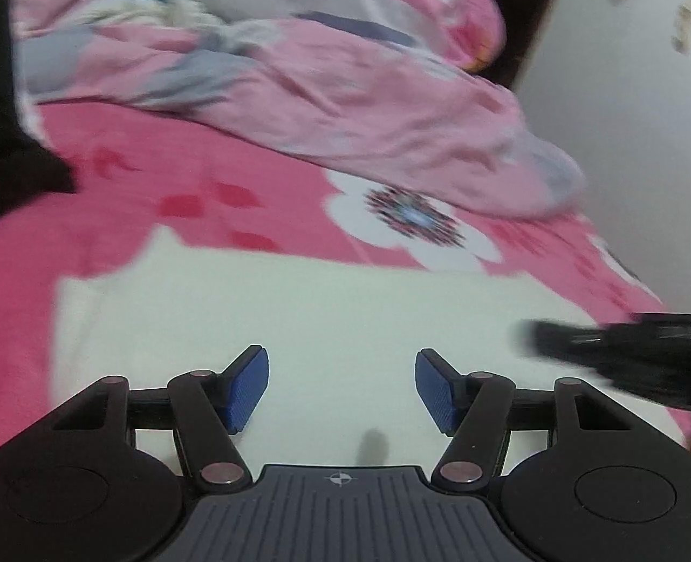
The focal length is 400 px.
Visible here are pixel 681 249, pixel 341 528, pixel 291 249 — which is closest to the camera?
pixel 341 528

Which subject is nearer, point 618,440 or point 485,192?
point 618,440

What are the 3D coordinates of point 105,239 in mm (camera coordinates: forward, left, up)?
(268, 182, 29)

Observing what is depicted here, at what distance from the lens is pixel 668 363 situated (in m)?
0.14

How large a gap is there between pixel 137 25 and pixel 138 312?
619 mm

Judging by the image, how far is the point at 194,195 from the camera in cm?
36.9

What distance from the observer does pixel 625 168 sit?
1.35 meters

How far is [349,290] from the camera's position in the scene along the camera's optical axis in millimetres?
291

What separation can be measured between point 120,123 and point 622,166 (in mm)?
1745

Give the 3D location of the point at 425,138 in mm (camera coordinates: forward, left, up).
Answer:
(588, -124, 218)

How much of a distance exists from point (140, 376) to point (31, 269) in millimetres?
143

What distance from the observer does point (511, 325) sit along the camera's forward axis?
0.31m

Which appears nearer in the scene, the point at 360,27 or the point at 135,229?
the point at 135,229

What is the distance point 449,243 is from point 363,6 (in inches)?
21.71

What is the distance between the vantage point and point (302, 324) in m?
0.24

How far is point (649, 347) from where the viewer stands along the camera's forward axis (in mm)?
147

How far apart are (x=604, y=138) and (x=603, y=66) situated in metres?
0.37

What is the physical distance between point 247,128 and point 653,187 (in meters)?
1.54

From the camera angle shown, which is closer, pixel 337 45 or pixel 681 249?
pixel 337 45

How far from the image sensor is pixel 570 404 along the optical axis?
0.08m

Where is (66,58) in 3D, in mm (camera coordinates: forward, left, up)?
(406, 395, 309)

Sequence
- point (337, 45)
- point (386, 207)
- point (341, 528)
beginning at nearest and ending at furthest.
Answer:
point (341, 528) → point (386, 207) → point (337, 45)

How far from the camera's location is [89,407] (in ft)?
0.25
